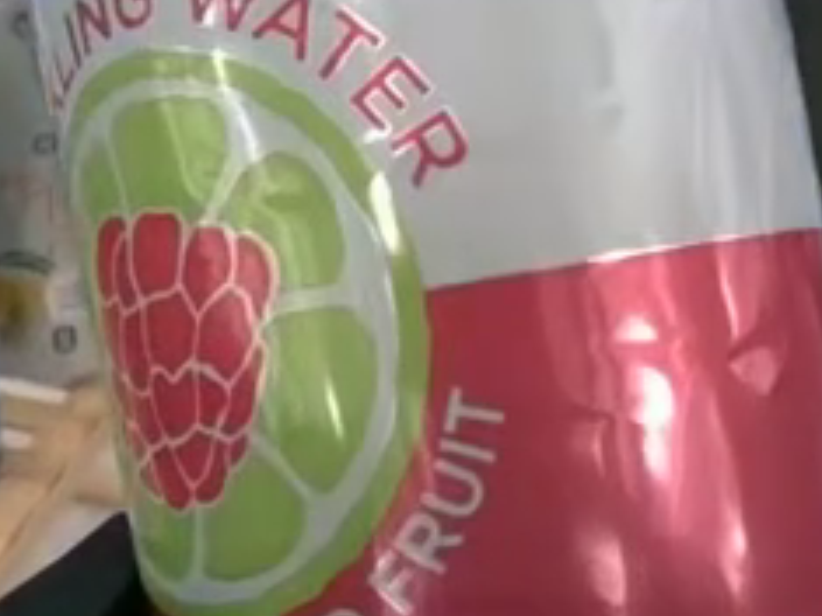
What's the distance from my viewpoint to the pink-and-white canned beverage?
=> 7.0 centimeters
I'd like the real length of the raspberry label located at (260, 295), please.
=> 3.6 centimeters
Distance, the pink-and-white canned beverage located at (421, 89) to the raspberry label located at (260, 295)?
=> 1.7 centimeters
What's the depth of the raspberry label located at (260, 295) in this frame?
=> 7.4 centimeters
